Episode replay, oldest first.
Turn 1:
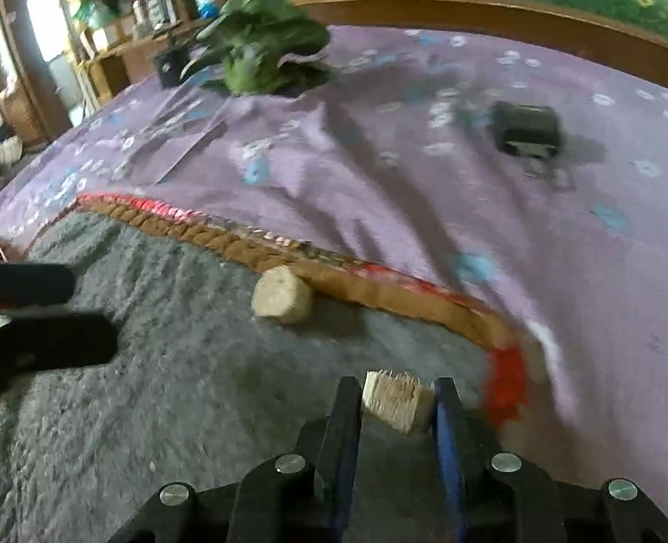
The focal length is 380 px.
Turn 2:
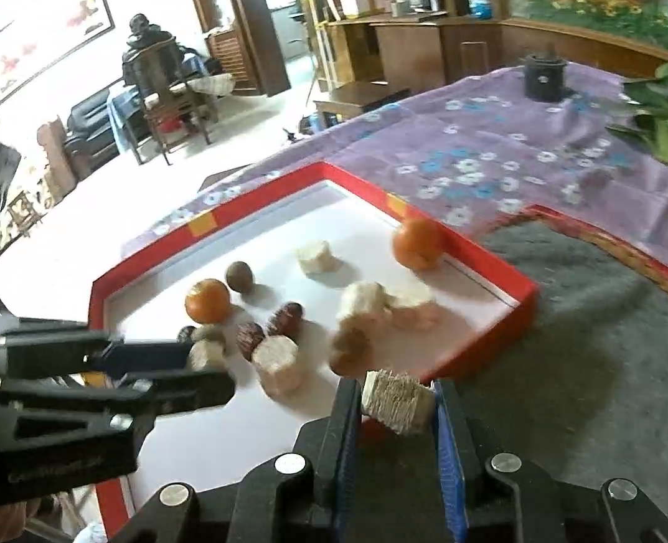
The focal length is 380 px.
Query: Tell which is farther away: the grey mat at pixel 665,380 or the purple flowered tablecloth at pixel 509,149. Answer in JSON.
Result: {"result": "purple flowered tablecloth"}
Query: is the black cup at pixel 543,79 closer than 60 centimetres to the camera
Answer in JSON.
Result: {"result": true}
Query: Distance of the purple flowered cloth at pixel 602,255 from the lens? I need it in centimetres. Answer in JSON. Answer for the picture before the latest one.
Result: {"result_cm": 16.7}
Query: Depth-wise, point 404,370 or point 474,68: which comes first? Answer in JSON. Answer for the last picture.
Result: {"result": "point 404,370"}
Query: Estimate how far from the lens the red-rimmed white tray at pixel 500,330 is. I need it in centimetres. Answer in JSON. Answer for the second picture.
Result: {"result_cm": 17.9}
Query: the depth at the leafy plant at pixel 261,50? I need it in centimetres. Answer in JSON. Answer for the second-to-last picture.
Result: {"result_cm": 29.9}
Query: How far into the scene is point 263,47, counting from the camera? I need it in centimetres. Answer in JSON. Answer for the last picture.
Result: {"result_cm": 326.2}
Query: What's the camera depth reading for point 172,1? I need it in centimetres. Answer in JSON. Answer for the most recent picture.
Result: {"result_cm": 350.6}
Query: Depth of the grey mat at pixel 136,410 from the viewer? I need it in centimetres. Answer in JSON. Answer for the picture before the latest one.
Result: {"result_cm": 15.4}
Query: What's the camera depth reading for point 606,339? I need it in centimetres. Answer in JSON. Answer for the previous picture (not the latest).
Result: {"result_cm": 13.7}
